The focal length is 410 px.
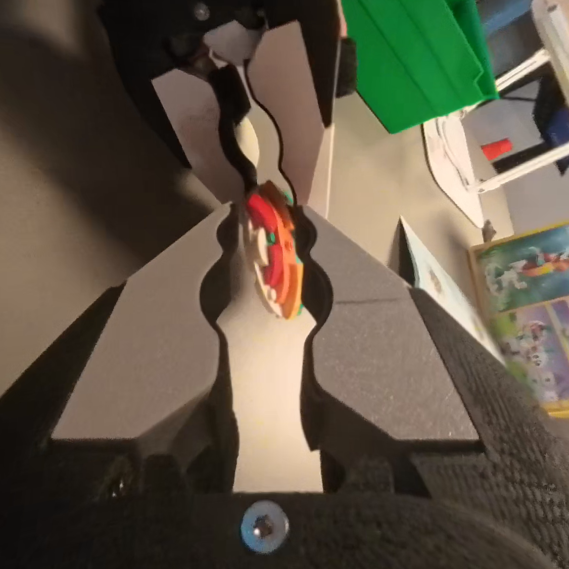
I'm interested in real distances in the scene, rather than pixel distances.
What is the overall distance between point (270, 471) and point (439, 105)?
35.3 centimetres

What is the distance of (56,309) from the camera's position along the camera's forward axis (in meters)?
0.141

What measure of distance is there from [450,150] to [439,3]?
285 mm

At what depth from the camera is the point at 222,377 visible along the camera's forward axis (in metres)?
0.076

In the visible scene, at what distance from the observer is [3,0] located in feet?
0.489

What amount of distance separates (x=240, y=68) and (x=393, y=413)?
0.770 ft

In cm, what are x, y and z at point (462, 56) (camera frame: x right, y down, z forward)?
(15.1, -19.6, 33.5)

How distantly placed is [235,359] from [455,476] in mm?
142

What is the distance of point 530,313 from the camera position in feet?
1.456

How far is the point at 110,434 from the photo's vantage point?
6.6 cm

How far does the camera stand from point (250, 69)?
152mm

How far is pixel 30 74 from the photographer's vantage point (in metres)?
0.151

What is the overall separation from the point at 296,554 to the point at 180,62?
0.565 ft

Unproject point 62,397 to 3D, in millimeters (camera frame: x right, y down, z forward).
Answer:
(-39, 19, 71)

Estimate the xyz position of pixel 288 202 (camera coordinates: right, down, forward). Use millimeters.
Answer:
(1, -38, 183)

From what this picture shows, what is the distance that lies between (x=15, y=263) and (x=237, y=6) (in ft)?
0.392

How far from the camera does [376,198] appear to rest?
36.0cm

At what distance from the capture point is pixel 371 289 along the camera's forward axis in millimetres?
96
